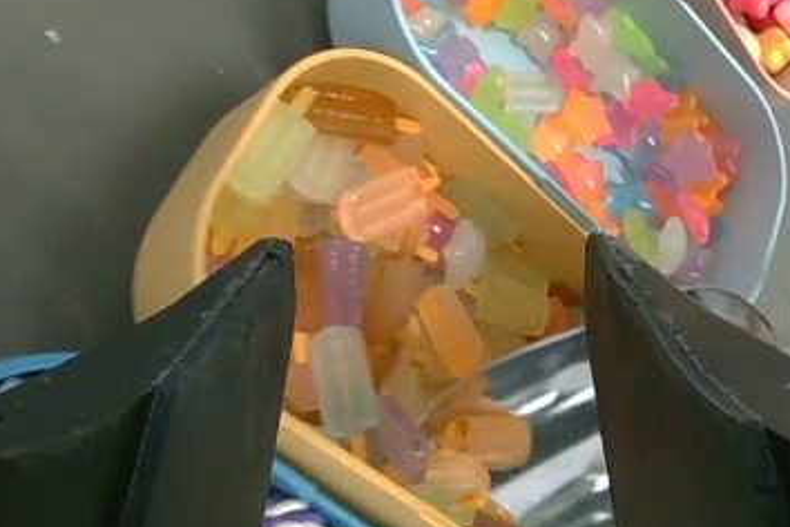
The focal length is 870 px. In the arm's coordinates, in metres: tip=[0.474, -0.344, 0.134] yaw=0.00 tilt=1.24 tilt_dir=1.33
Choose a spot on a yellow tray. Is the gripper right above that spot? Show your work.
Yellow tray: at (175, 244)
Spot straight below the gripper: (205, 312)
Error right in the picture ≈ -0.019 m
Error up in the picture ≈ 0.012 m
Picture right, in the arm's axes = (cos(yaw), sin(yaw)) = (cos(0.00), sin(0.00)) = (1.000, 0.000)
Picture up, in the arm's axes = (-sin(yaw), cos(yaw)) = (0.000, 1.000)
Move = error right × picture right + error up × picture up = -0.019 × (1.000, 0.000) + 0.012 × (0.000, 1.000) = (-0.019, 0.012) m
New position = tip + move = (0.474, -0.344) + (-0.019, 0.012) = (0.455, -0.332) m
Length of the move = √((-0.019)² + 0.012²) = 0.022 m
Lined up (within 0.02 m)? 0.022 ≥ 0.02, so no
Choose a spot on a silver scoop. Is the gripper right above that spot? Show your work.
Silver scoop: at (556, 496)
Spot straight below the gripper: (205, 312)
Error right in the picture ≈ 0.100 m
Error up in the picture ≈ -0.049 m
Picture right, in the arm's axes = (cos(yaw), sin(yaw)) = (cos(0.00), sin(0.00)) = (1.000, 0.000)
Picture up, in the arm's axes = (-sin(yaw), cos(yaw)) = (0.000, 1.000)
Move = error right × picture right + error up × picture up = 0.100 × (1.000, 0.000) + (-0.049) × (0.000, 1.000) = (0.100, -0.049) m
New position = tip + move = (0.474, -0.344) + (0.100, -0.049) = (0.574, -0.393) m
Length of the move = √(0.100² + (-0.049)²) = 0.111 m
Lined up (within 0.02 m)? 0.111 ≥ 0.02, so no
